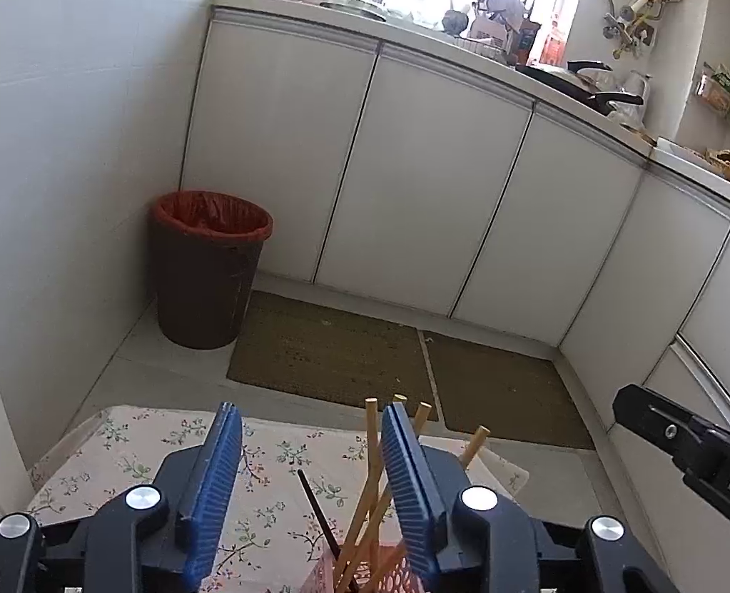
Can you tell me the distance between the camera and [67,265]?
55.7 cm

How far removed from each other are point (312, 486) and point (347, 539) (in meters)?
0.155

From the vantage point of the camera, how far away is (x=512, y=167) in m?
1.038

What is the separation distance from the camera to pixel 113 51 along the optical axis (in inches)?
19.53

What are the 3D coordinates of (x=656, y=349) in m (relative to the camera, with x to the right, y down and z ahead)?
(0.718, 0.120, 0.899)

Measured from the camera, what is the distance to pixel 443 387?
1109mm

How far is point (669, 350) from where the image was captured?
2.804 feet

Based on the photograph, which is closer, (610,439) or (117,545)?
(117,545)

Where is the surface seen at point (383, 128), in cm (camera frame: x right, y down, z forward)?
(5.0, -39.3, 98.4)

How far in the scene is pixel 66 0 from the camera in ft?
1.095

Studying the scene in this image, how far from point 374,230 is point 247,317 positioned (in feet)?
1.293

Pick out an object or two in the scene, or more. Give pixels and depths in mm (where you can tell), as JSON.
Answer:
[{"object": "floral tablecloth", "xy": [144, 462], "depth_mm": 390}, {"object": "black chopstick", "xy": [320, 518]}]

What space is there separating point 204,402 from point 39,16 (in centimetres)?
73.7

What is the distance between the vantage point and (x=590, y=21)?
4.229ft

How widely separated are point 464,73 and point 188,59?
624 mm

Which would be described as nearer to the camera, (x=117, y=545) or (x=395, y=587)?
(x=117, y=545)

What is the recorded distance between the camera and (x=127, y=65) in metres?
0.555

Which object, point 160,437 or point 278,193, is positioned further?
point 278,193
